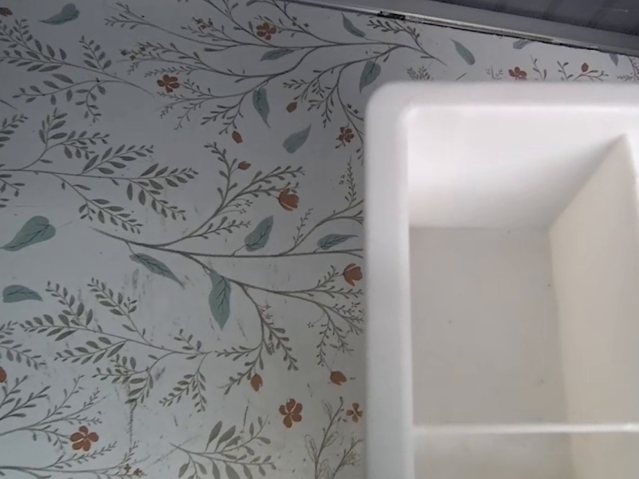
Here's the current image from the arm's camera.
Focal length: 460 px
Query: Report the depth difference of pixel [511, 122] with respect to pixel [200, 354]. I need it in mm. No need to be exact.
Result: -209 mm
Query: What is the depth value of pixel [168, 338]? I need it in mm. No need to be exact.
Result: 338 mm
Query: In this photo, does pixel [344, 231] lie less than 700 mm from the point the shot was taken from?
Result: yes
